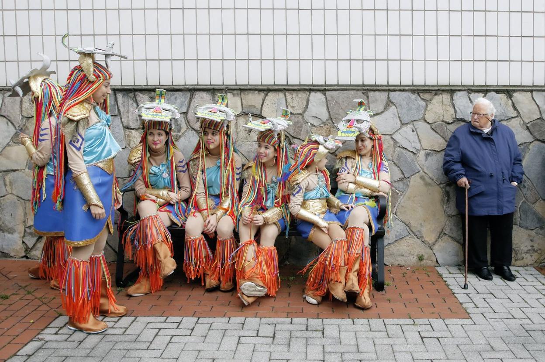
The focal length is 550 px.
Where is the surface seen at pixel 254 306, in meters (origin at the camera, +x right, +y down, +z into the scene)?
(-0.15, 1.06, 4.67)

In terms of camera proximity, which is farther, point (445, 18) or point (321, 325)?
point (445, 18)

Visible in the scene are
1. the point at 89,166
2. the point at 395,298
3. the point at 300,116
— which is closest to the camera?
the point at 89,166

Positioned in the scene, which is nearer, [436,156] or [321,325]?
[321,325]

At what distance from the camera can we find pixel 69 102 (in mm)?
4000

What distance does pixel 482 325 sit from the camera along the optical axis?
4.24 m

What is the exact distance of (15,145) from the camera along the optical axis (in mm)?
5945

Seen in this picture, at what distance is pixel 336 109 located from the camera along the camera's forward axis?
229 inches

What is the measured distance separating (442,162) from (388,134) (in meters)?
0.66

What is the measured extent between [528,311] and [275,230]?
7.24 feet

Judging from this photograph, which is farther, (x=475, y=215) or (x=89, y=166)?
(x=475, y=215)

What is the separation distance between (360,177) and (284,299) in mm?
1348

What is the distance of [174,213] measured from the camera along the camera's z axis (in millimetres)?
5137

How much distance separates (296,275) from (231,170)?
4.17 feet

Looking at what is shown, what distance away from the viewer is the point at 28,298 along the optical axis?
4.90 m

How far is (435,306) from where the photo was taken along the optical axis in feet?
15.3

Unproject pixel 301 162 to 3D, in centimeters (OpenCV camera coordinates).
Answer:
(27, -17, 499)

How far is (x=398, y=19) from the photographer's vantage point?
589cm

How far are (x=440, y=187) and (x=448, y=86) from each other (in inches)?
43.1

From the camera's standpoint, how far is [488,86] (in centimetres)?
590

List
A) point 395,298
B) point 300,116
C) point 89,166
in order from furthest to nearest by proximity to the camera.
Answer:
point 300,116 > point 395,298 > point 89,166

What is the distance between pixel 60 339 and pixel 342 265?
2279mm

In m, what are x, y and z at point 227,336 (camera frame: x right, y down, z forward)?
(-0.33, 1.15, 4.05)
